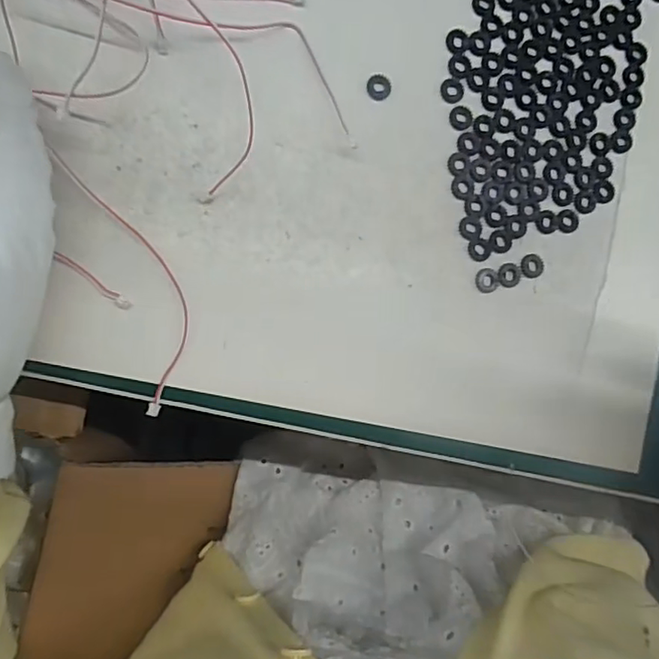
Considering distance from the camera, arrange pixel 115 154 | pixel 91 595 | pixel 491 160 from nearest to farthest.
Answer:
1. pixel 115 154
2. pixel 491 160
3. pixel 91 595

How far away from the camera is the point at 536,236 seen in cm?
25.9

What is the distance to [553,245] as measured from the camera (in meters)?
0.260

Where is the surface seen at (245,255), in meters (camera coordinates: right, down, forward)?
(-0.034, -0.030, 0.236)

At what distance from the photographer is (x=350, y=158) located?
0.809 ft

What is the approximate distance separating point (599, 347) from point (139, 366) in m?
0.205

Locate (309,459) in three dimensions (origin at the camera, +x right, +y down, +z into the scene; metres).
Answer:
(-0.014, 0.089, 0.392)

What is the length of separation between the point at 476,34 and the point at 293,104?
89 mm

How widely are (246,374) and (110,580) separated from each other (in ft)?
0.533

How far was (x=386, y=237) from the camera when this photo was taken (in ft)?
0.814

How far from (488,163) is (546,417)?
4.63 inches

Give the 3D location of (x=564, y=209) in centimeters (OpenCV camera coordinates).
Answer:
(10.7, -5.5, 26.2)

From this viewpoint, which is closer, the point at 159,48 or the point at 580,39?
the point at 159,48

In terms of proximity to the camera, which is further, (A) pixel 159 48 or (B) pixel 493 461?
(B) pixel 493 461

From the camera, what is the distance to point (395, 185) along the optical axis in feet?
0.821

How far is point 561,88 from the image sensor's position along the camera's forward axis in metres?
0.261

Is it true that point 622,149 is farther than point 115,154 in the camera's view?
Yes

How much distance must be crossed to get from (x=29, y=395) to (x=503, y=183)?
0.781 feet

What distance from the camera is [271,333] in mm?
241

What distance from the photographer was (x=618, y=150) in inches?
10.49

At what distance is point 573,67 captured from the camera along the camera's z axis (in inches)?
10.35

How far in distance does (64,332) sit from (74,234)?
3.8cm

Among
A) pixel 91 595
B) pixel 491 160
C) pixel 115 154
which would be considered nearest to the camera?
pixel 115 154
